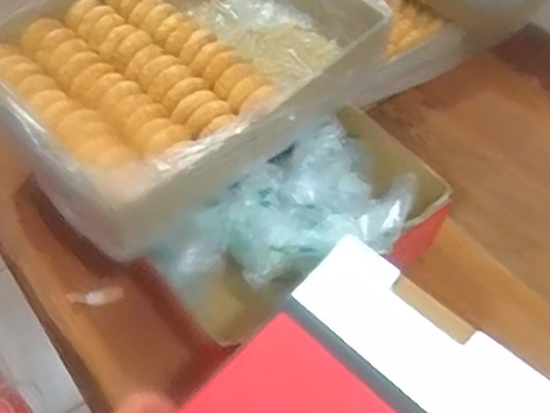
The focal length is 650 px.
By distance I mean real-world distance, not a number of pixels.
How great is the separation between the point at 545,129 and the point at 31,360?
118.0 centimetres

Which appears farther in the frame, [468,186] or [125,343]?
[468,186]

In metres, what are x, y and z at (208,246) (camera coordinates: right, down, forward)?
(-0.074, 0.043, 0.724)

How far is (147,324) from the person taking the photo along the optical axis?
79.8 centimetres

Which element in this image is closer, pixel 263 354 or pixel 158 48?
pixel 263 354

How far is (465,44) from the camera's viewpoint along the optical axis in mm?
1046

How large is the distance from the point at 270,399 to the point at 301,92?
356mm

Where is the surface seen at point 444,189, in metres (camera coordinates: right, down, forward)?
(0.196, -0.022, 0.784)

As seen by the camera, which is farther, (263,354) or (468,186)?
(468,186)

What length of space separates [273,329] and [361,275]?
0.093 metres

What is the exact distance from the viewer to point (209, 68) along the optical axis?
805 mm

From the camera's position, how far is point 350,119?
85.8 centimetres

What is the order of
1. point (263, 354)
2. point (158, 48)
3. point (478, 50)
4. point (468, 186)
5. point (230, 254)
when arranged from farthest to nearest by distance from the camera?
point (478, 50), point (468, 186), point (158, 48), point (230, 254), point (263, 354)

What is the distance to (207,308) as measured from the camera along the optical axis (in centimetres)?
79.6

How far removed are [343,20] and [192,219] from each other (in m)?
0.368

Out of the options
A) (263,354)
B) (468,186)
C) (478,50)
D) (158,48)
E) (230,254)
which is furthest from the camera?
(478,50)

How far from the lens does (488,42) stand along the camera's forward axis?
3.481 feet

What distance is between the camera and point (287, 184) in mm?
763

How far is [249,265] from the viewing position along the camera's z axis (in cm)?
73.3

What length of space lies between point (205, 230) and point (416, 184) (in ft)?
0.881

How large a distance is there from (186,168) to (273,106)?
13.2cm

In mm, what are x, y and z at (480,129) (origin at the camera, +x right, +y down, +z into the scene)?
(307, -117, 1008)

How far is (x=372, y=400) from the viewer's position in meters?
0.543
